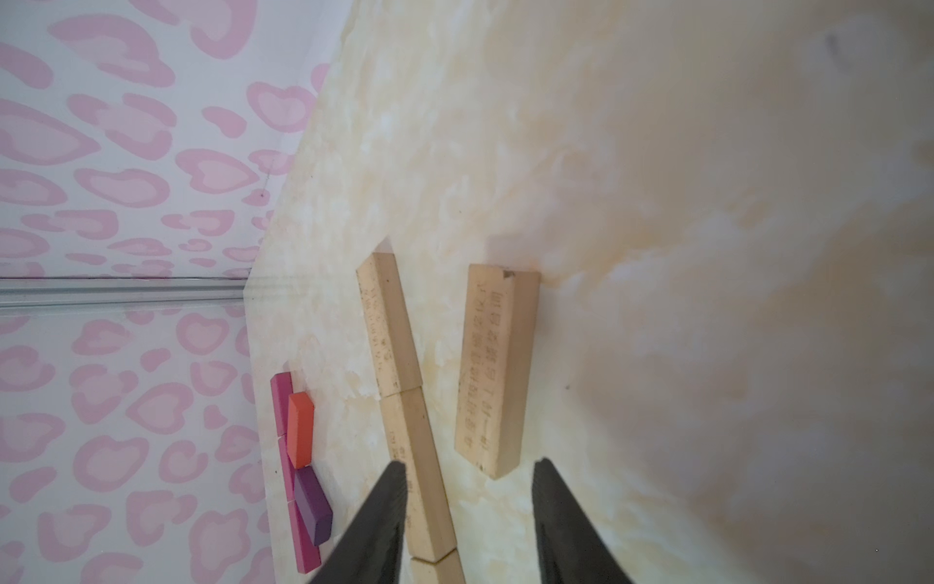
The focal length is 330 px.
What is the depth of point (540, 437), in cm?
12.5
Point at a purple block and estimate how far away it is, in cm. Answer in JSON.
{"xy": [313, 510], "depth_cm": 28.5}
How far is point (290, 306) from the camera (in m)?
0.367
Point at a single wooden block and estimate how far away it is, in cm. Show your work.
Location: (497, 369)
Endpoints: (486, 475), (504, 270)
Apparent size = √((504 - 486)² + (475 - 270)²) = 206 px
Real size ≈ 7.5 cm
Distance from the camera = focal length × real size / apparent size = 330 × 7.5 / 206 = 12.0 cm
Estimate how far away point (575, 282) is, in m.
0.113
